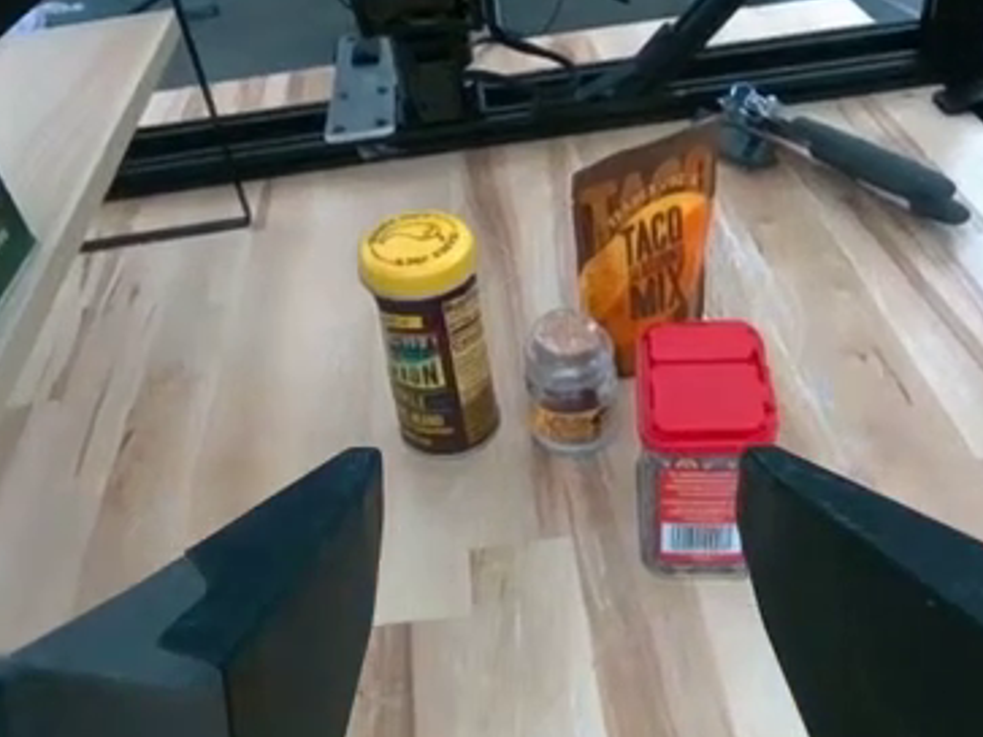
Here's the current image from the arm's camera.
Answer left or right: which side of the red paprika tin at pixel column 708, row 396 is the hand on in the photo? Return JSON.
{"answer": "left"}

Which horizontal direction in the frame should the gripper slide to get away from the yellow-capped jar? Return JSON.
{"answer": "right"}

Vertically in the image, from the yellow-capped jar to the red paprika tin at pixel column 708, row 396: up or down? Return JSON.
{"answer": "down"}

